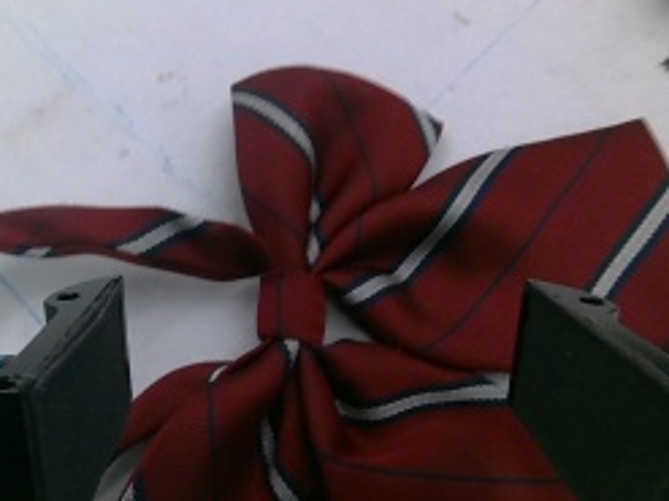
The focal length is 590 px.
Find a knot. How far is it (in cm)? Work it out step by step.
Location: (293, 296)
Endpoints: (258, 307), (323, 307)
Apparent span = 323 - 258 = 65 px
Physical span ~ 1.5 cm
Distance from the camera = focal length * physical span / apparent span = 590 * 1.5 / 65 = 13.6 cm
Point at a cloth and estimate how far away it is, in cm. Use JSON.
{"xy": [345, 486], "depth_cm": 12.1}
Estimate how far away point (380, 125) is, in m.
0.149
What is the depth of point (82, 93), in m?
0.172
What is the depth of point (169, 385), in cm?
13.9
